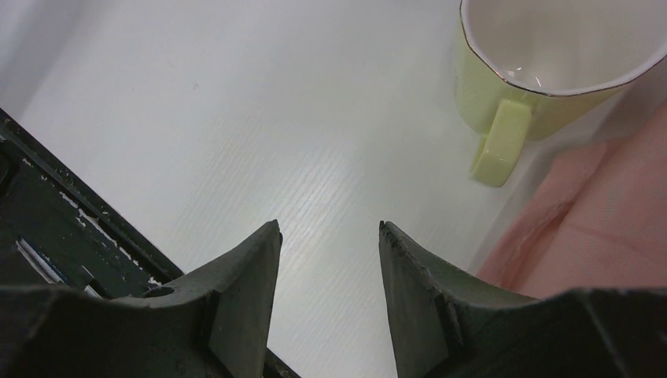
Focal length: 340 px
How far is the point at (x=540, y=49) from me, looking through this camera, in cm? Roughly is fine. Close to 23 centimetres.
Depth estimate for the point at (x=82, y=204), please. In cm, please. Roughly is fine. It's roughly 33 centimetres from the lens.
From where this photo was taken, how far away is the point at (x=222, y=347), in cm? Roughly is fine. 7 centimetres or so.
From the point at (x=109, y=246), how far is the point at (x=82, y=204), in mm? They're about 58 millimetres apart.
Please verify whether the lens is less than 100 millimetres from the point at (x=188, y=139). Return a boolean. False
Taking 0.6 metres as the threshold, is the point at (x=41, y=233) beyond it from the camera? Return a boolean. False
